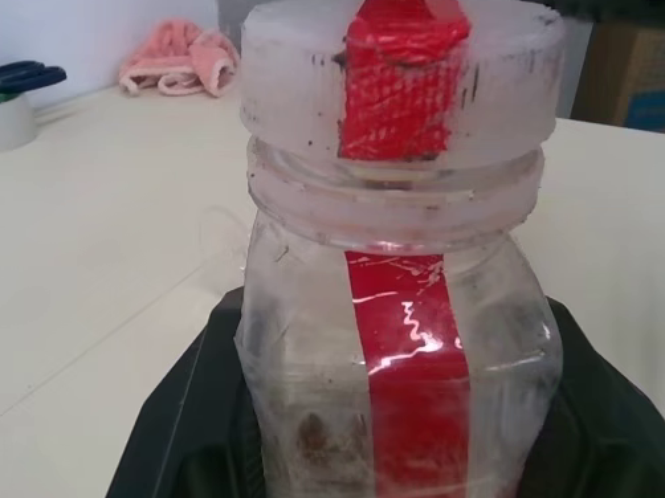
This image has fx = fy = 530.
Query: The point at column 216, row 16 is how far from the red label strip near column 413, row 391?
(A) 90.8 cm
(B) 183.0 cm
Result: A
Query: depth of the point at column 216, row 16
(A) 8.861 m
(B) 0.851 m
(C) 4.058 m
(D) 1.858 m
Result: B
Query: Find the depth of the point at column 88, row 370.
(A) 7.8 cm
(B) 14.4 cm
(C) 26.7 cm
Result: C
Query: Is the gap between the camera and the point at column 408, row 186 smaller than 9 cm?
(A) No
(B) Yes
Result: B
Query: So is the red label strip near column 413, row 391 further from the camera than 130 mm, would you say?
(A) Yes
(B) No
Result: B
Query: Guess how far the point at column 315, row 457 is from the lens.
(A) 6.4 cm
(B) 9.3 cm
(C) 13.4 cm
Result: A
